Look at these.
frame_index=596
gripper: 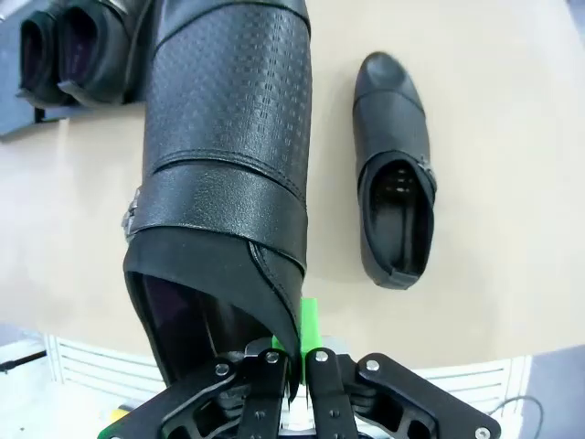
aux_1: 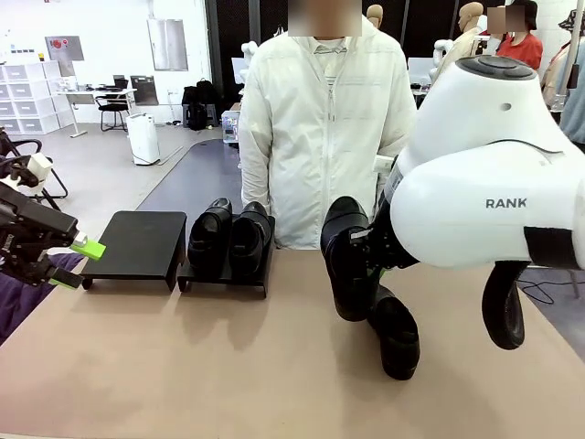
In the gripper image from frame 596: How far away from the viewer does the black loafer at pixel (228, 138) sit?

102 millimetres

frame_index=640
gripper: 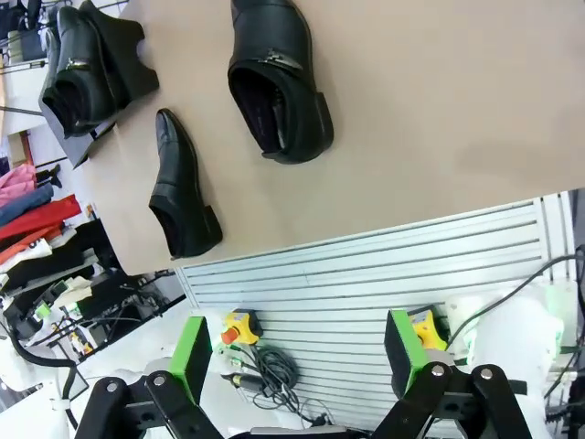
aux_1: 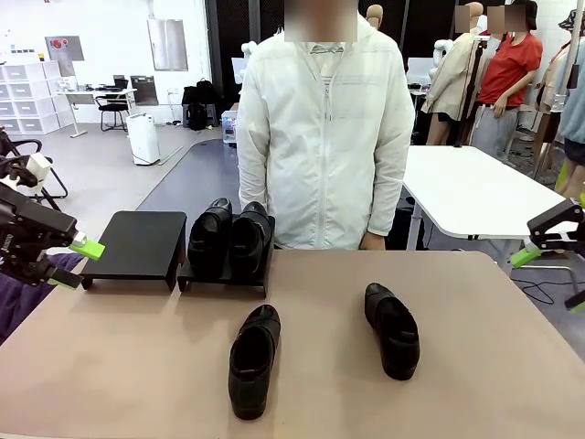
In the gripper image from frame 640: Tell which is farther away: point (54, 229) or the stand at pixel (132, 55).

point (54, 229)

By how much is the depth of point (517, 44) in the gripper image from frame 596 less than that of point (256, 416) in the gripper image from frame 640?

677 millimetres

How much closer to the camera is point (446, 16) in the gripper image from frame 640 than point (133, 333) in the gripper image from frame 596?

154 millimetres

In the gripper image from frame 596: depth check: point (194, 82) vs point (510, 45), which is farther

point (510, 45)

